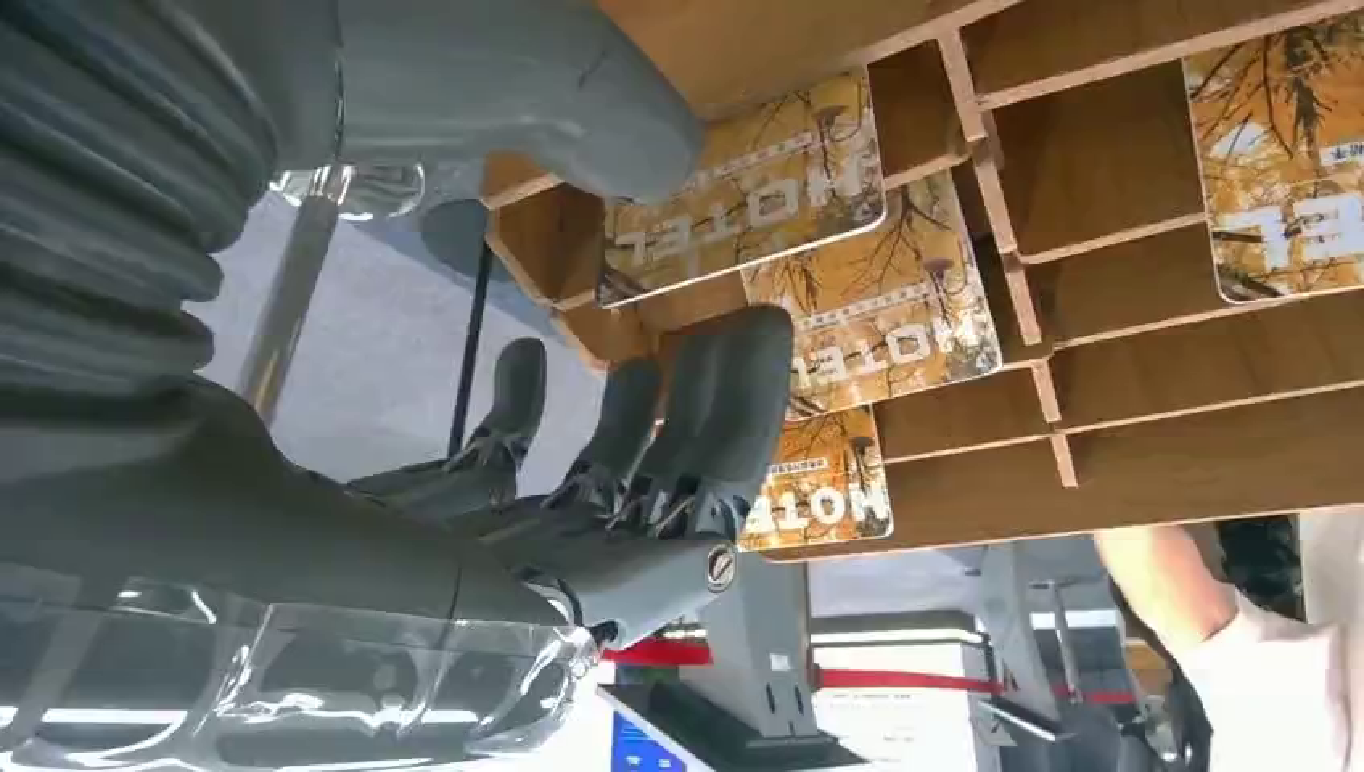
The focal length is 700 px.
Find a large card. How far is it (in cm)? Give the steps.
Position in the image: (784, 193)
Edge pixels: (606, 231), (878, 145)
Apparent span = √((878 − 606)² + (231 − 145)²) = 285 px
Real span ≈ 5.0 cm
Distance from the camera = focal length × real span / apparent span = 700 × 5.0 / 285 = 12.3 cm
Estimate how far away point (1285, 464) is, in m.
0.17
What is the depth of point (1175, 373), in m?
0.16
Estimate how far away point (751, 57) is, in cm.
12.4
